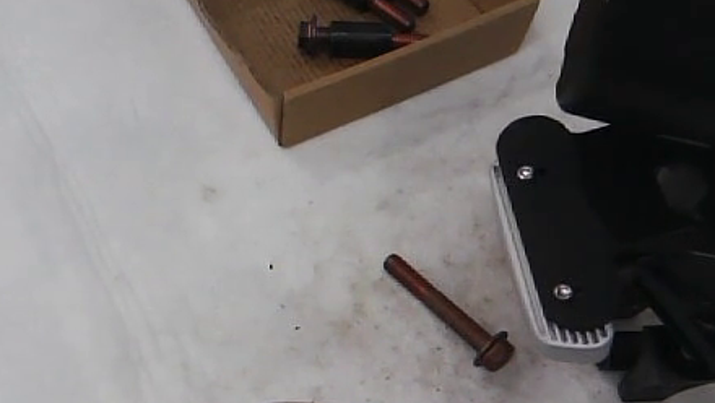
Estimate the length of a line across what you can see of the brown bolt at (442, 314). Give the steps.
Real size: about 6.6 cm
Edge pixels: (396, 281), (508, 362)
Size in pixels = sqrt((508 - 396)^2 + (362 - 281)^2) = 138 px
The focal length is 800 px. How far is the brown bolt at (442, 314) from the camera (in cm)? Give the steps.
Distance from the camera = focal length * real size / size in pixels = 800 * 6.6 / 138 = 38.3 cm
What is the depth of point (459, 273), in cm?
39.0
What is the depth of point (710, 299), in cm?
25.3
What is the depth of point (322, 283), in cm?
38.8
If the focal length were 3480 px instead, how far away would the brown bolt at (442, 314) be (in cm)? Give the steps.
Distance from the camera = focal length * real size / size in pixels = 3480 * 6.6 / 138 = 166.4 cm
